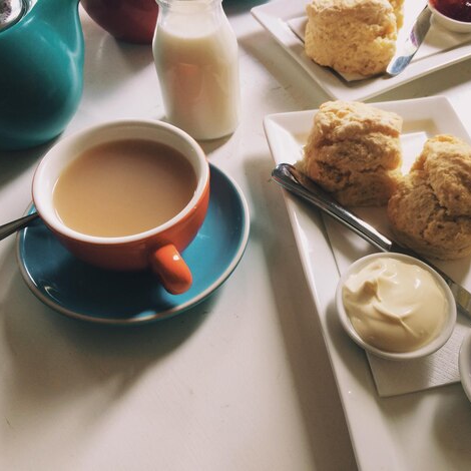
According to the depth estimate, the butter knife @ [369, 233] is 54 centimetres from the camera.
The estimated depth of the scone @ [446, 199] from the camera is 52 centimetres.
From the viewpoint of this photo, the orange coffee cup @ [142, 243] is 46 centimetres away.
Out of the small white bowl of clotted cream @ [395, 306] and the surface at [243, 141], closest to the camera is the small white bowl of clotted cream @ [395, 306].
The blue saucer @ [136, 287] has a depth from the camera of 50 centimetres.
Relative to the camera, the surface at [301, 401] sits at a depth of 48 centimetres.
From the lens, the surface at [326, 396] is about 48 centimetres away.
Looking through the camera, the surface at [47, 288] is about 49 centimetres away.
